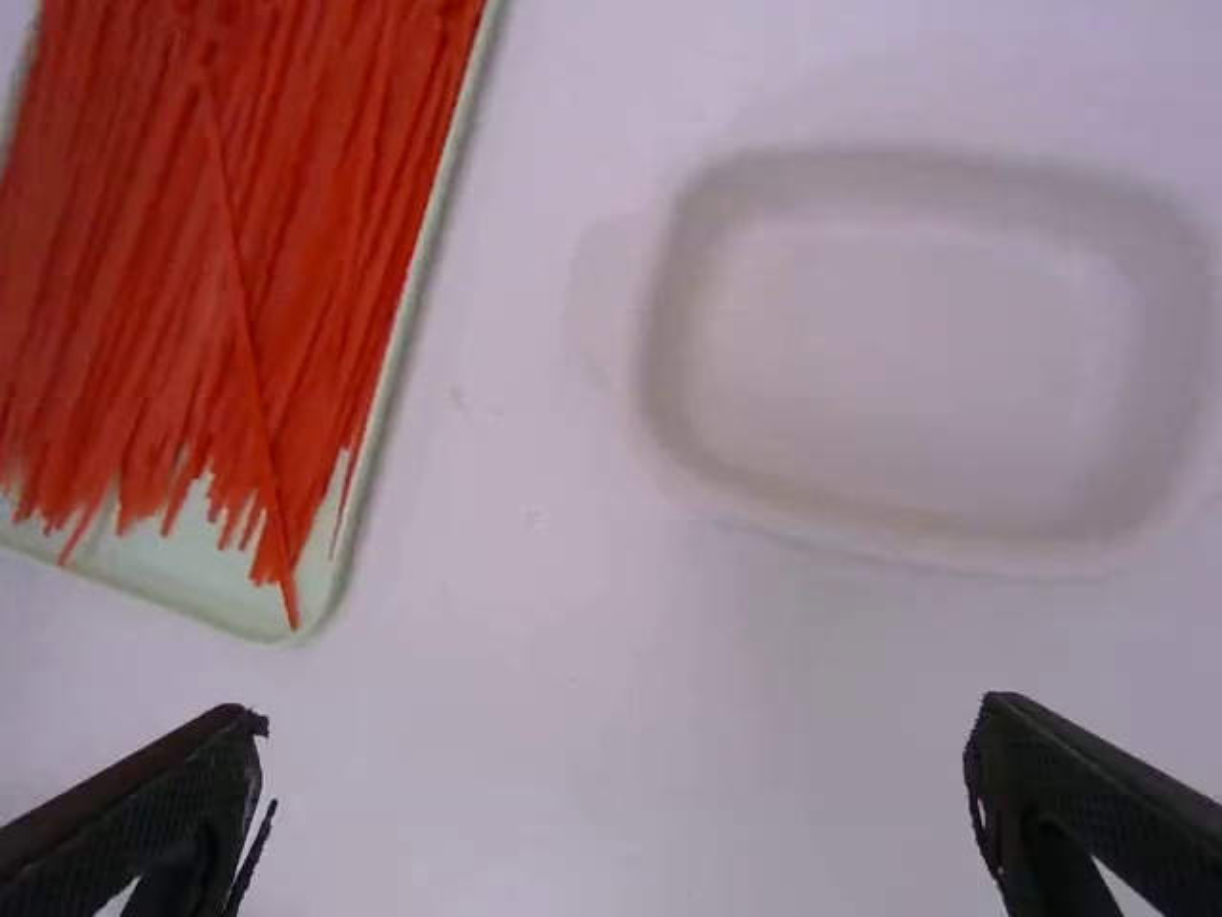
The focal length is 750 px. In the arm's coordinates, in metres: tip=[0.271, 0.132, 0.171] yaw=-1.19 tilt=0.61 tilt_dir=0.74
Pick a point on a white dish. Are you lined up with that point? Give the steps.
White dish: at (927, 354)
Going straight down, the gripper lands at: (744, 613)
Gap right in the image: about 0.071 m
Gap up in the image: about 0.097 m
Image right, in the arm's axes = (cos(yaw), sin(yaw)) = (cos(-1.19), sin(-1.19)) = (0.372, -0.928)
Image up, in the arm's axes = (-sin(yaw), cos(yaw)) = (0.928, 0.372)
Move = gap right * image right + gap up * image up = 0.071 * (0.372, -0.928) + 0.097 * (0.928, 0.372) = (0.116, -0.030) m
Target = tip + move = (0.271, 0.132) + (0.116, -0.030) = (0.387, 0.102) m
Length of the move = sqrt(0.116^2 + (-0.030)^2) = 0.120 m
Lined up (within 0.02 m)? 0.120 >= 0.02, so no
